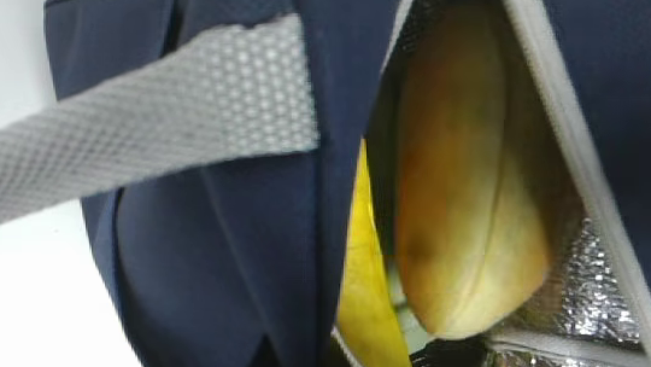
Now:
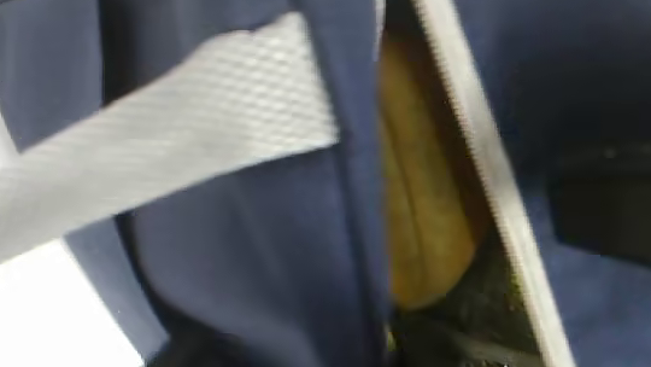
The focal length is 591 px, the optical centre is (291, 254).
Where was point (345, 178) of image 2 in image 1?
moved
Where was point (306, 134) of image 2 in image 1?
moved
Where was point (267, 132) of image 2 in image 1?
moved
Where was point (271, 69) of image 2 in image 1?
moved
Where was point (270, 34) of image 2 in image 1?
moved
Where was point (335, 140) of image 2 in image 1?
moved
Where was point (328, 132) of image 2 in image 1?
moved
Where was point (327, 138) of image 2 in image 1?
moved
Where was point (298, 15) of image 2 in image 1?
moved
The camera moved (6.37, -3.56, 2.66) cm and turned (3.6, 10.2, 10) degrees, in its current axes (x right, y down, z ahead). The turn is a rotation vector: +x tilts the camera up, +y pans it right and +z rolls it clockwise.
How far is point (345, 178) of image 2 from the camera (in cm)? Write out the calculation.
Same point in image 1: it moved, so can't triangulate
Estimated depth ≈ 9.7 cm
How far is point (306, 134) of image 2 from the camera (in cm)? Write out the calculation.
Same point in image 1: it moved, so can't triangulate
Estimated depth ≈ 9.5 cm
